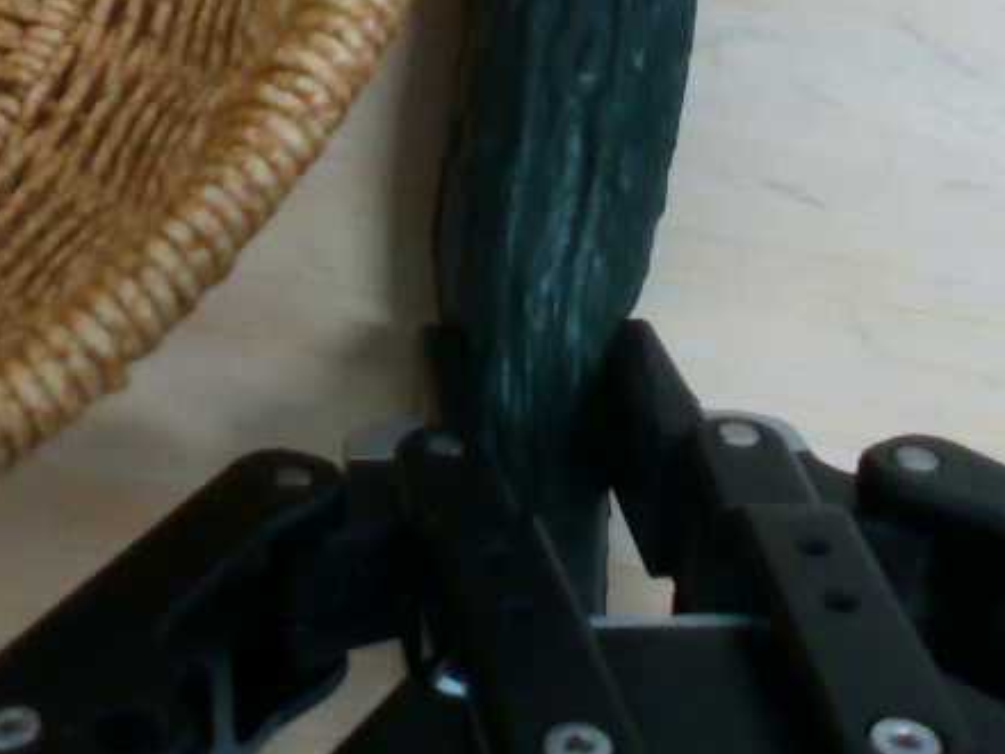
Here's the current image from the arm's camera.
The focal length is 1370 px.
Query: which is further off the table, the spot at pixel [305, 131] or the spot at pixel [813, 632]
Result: The spot at pixel [813, 632].
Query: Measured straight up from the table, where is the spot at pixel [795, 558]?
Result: Roughly 3.8 inches.
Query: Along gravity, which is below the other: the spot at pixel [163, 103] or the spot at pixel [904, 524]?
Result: The spot at pixel [163, 103].
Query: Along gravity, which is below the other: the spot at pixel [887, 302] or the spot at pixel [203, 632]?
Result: The spot at pixel [887, 302].
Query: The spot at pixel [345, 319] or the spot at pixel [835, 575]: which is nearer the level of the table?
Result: The spot at pixel [345, 319].
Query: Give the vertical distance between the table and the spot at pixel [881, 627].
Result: Roughly 4.2 inches.
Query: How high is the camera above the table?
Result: Roughly 8.3 inches.
